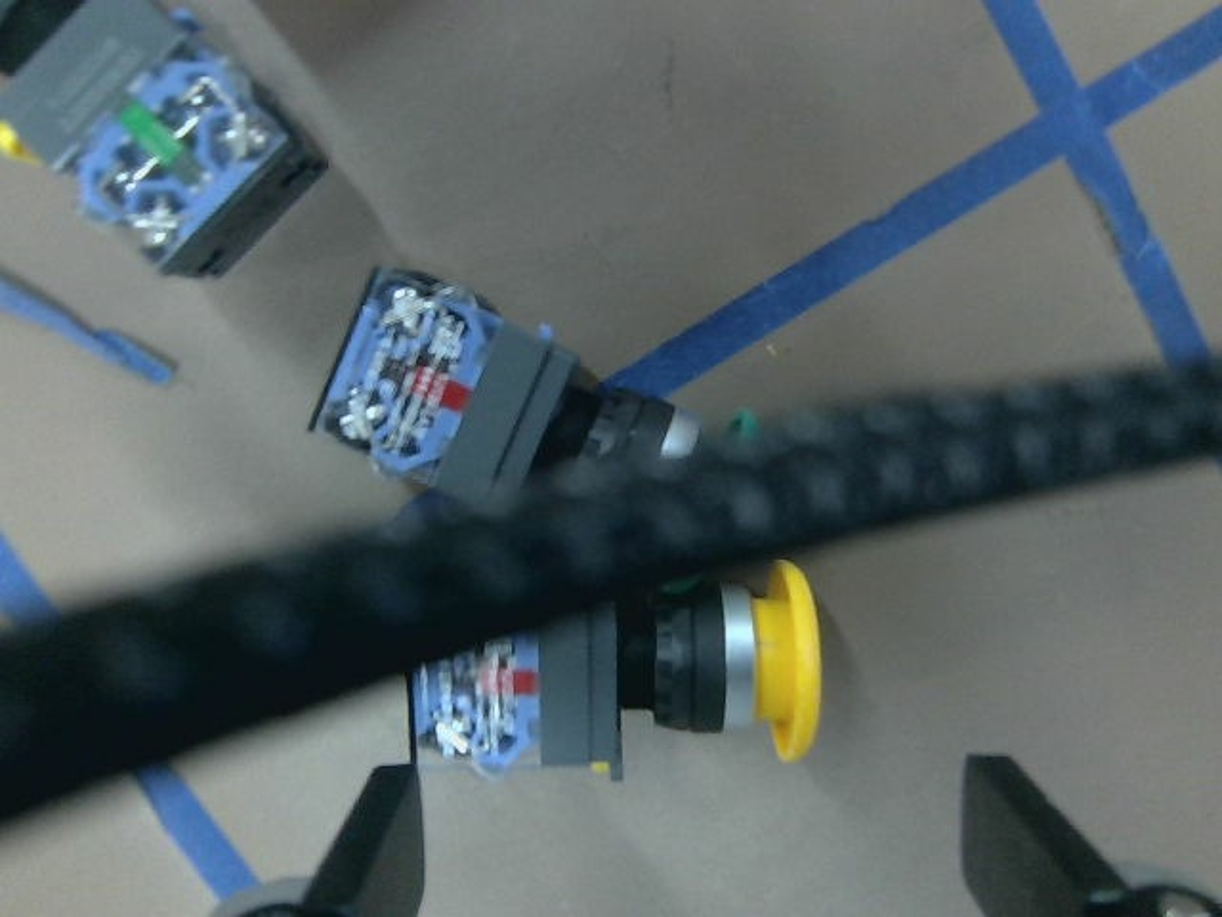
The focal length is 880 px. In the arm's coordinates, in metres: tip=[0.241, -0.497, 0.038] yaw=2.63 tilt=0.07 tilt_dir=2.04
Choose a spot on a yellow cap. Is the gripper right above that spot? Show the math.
Yellow cap: pixel (787, 660)
Where the gripper would land: (674, 740)
Gap right in the picture ≈ 0.022 m
Gap up in the picture ≈ 0.017 m
Picture right, in the arm's axes = (cos(yaw), sin(yaw)) = (cos(2.63), sin(2.63)) = (-0.872, 0.490)
Picture up, in the arm's axes = (-sin(yaw), cos(yaw)) = (-0.490, -0.872)
Move = gap right · picture right + gap up · picture up = 0.022 · (-0.872, 0.490) + 0.017 · (-0.490, -0.872) = (-0.028, -0.004) m
Goal = tip + move = (0.241, -0.497) + (-0.028, -0.004) = (0.213, -0.501) m
Length of the move = √((-0.028)² + (-0.004)²) = 0.028 m
Lined up (within 0.02 m)? 0.028 ≥ 0.02, so no
